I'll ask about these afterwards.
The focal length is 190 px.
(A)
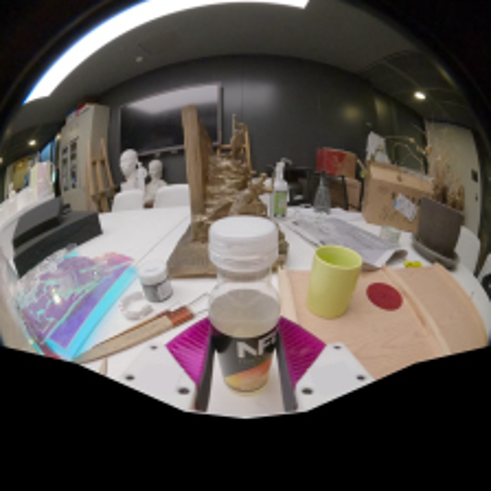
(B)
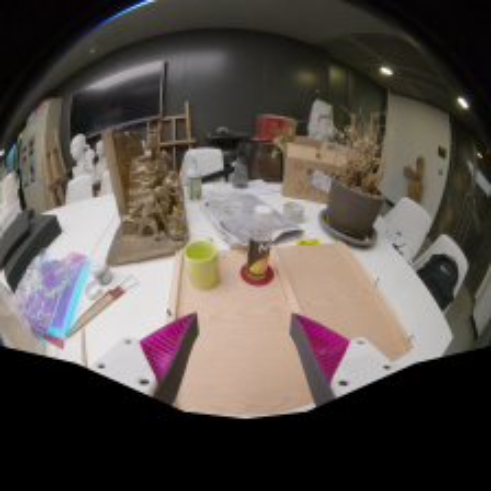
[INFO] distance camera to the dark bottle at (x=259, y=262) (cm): 45.6
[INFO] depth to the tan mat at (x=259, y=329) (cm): 37.4
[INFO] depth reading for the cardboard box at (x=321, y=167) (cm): 81.8
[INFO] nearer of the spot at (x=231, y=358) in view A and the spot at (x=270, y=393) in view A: spot at (x=231, y=358) in view A
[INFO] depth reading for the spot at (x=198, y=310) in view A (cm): 30.0
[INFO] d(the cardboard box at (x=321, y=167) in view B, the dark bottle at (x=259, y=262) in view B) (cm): 63.6
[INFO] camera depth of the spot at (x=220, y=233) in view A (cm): 8.8
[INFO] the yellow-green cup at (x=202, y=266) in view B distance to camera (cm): 40.5
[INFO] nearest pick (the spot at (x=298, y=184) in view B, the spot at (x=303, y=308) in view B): spot at (x=303, y=308) in view B
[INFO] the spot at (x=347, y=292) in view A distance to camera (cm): 24.9
